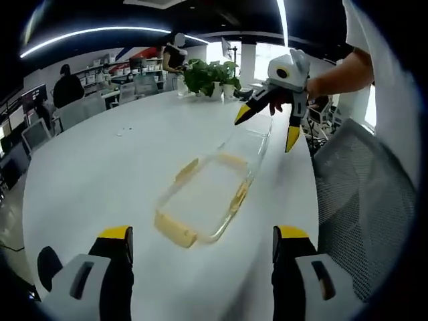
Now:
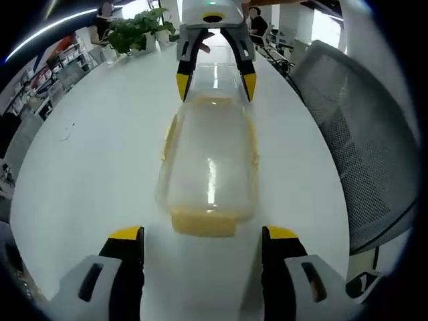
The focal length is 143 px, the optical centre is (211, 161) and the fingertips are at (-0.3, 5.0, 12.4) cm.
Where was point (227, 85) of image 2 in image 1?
[252, 150]
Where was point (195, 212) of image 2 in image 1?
[172, 219]
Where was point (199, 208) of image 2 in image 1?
[176, 218]
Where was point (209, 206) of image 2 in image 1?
[184, 220]
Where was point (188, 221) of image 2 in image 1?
[165, 222]
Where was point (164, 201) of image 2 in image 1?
[158, 206]
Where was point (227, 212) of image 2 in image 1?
[192, 229]
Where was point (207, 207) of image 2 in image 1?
[183, 220]
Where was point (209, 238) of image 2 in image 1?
[172, 242]
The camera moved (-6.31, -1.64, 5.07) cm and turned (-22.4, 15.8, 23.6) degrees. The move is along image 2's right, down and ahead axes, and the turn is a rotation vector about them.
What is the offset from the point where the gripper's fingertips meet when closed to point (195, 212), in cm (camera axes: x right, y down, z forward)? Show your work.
Same point in image 1: (172, 219)
Lens distortion: small
Corrected for the turn = (172, 219) rotated by (22.4, -15.8, -23.6) degrees = (149, 182)
Disparity in x = 149 − 195 = -46 px
Pixels from centre = 149 − 211 = -62 px
Depth = (focal length × move right − pixels from centre × move ahead) ÷ disparity = (143 × (-6.31) − (-62) × 5.07) ÷ (-46) = (-902.33 − (-314.34)) ÷ (-46) = -587.99 ÷ (-46) = 12.8 cm
Right of the camera ≈ -1.5 cm
Down from the camera ≈ 4.8 cm
Offset = (right, down, depth) − fingertips = (-1.5, 4.8, 12.8) − (-0.3, 5.0, 12.4) = (-1.2, -0.2, 0.4) cm
Would closing now pinch that exact spot? yes
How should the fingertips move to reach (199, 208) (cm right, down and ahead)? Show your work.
Same point in image 1: (176, 218)
Lens distortion: small
Corrected for the turn = (176, 218) rotated by (22.4, -15.8, -23.6) degrees = (152, 180)
Disparity in x = 152 − 199 = -47 px
Pixels from centre = 152 − 211 = -59 px
Depth = (focal length × move right − pixels from centre × move ahead) ÷ disparity = (143 × (-6.31) − (-59) × 5.07) ÷ (-47) = (-902.33 − (-299.13)) ÷ (-47) = -603.2 ÷ (-47) = 12.8 cm
Right of the camera ≈ -1.1 cm
Down from the camera ≈ 4.4 cm
Offset = (right, down, depth) − fingertips = (-1.1, 4.4, 12.8) − (-0.3, 5.0, 12.4) = (-0.8, -0.6, 0.4) cm
Would closing now pinch that exact spot? yes
